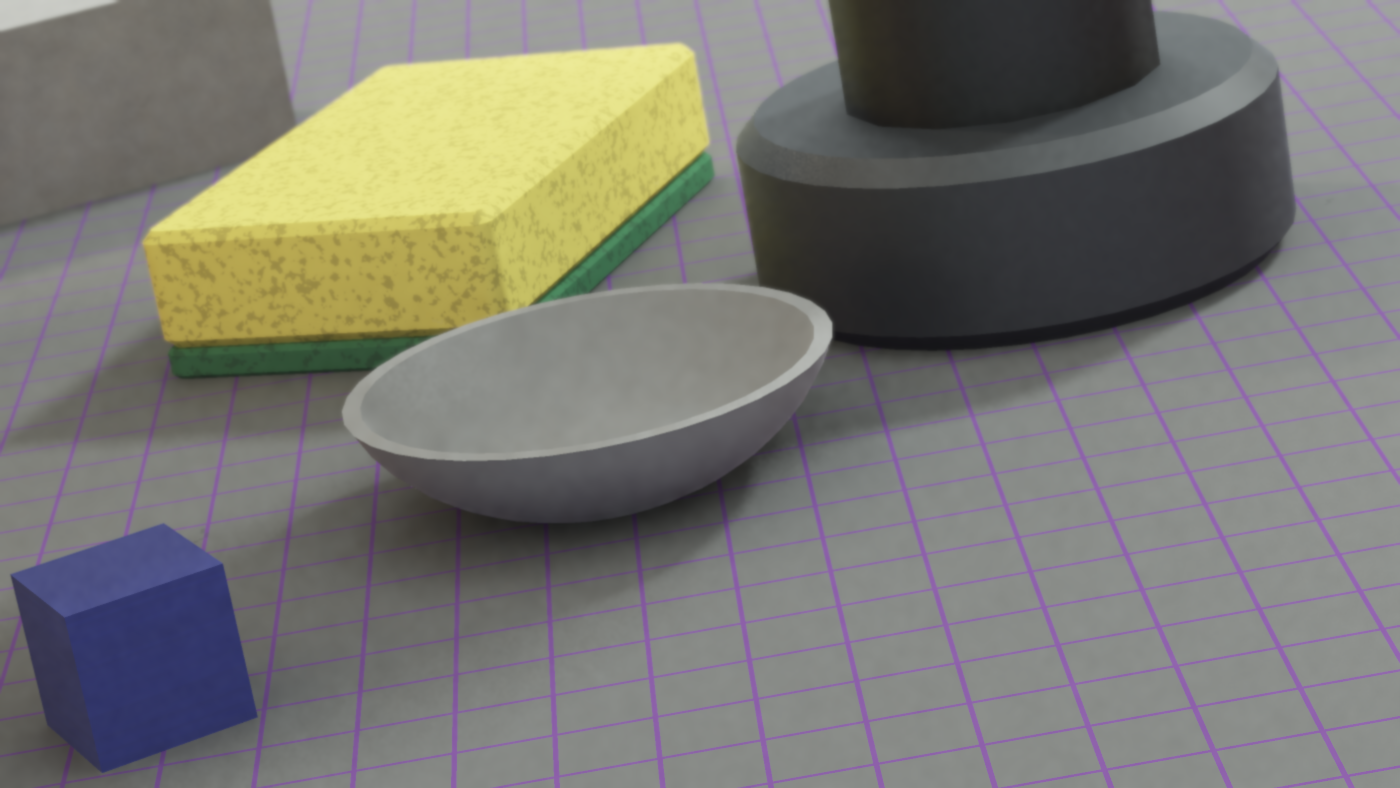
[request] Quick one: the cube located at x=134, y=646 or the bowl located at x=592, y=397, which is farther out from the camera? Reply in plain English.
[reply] That would be the bowl.
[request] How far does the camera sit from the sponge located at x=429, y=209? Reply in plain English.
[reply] Somewhere near 0.700 m.
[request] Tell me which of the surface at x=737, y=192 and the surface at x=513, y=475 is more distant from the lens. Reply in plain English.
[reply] It would be the surface at x=737, y=192.
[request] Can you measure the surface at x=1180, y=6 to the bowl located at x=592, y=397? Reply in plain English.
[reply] Looks like 0.258 m.
